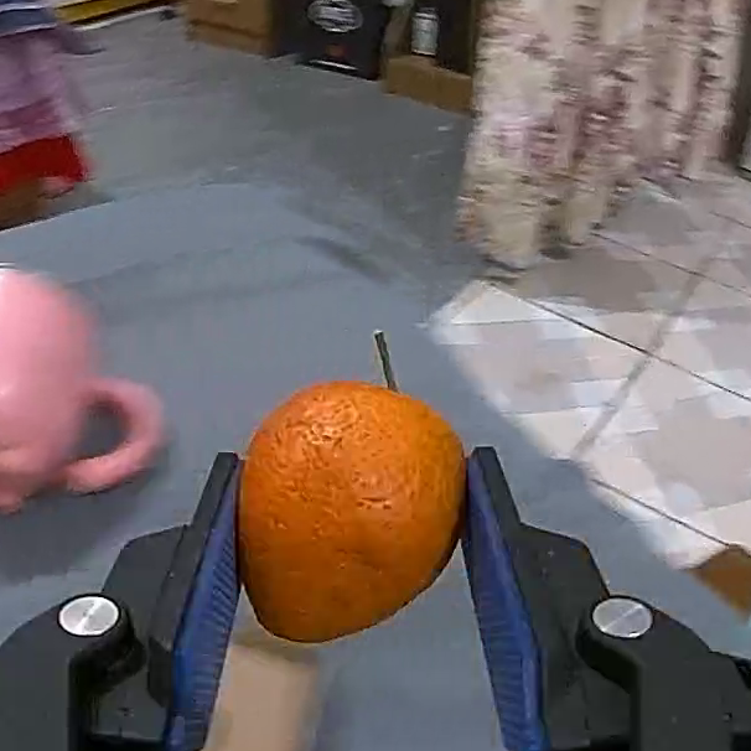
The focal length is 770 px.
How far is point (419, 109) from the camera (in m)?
2.002
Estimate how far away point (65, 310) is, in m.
0.286
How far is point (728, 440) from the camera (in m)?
1.000
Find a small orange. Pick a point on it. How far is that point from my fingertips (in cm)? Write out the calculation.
Where the fingertips would meet: at (350, 486), depth ≈ 13.1 cm
Small orange: at (348, 513), depth ≈ 10.0 cm
Forward = object depth - fingertip depth = 10.0 - 13.1 = -3.1 cm
Right of the fingertips ≈ 0.0 cm
Down from the fingertips ≈ -0.4 cm
Total distance = √(forward² + right² + down²) = √((-3.1)² + 0.0² + (-0.4)²) = 3.1 cm
